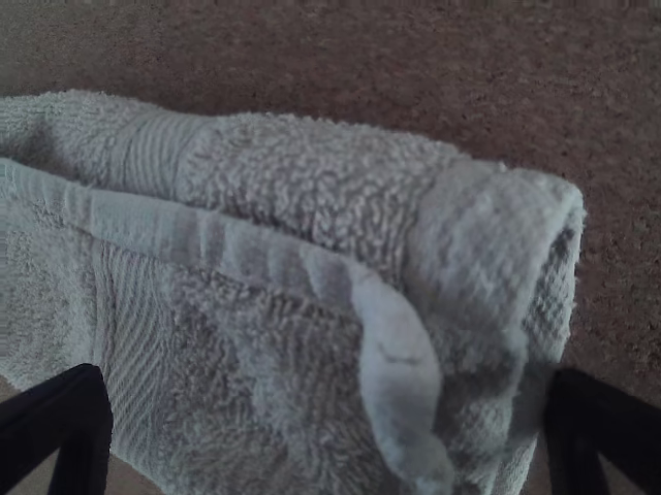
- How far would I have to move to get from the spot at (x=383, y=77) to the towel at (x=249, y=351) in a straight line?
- Roughly 6.0 cm
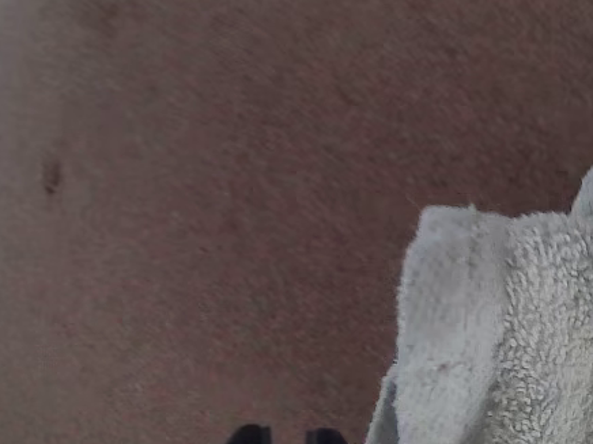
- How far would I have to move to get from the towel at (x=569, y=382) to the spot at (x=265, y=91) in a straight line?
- Roughly 13.3 cm
